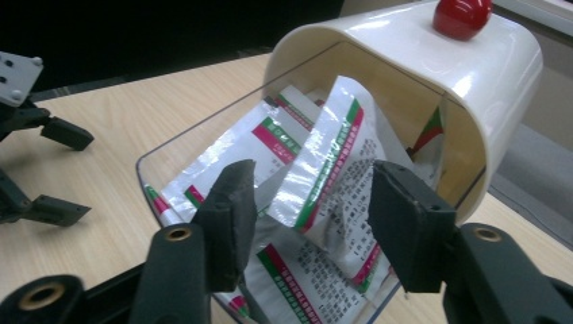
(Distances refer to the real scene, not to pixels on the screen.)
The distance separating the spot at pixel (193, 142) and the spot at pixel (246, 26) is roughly 1.03 meters.
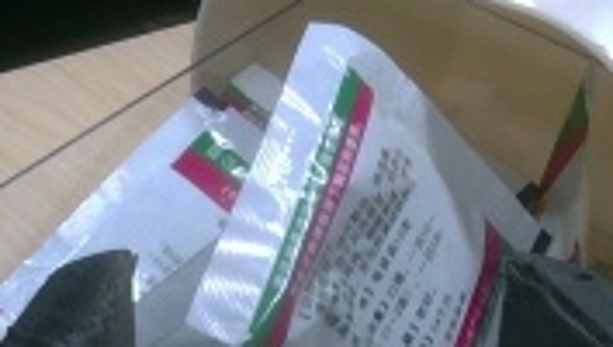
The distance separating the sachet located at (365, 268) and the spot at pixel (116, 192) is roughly 0.08 meters.
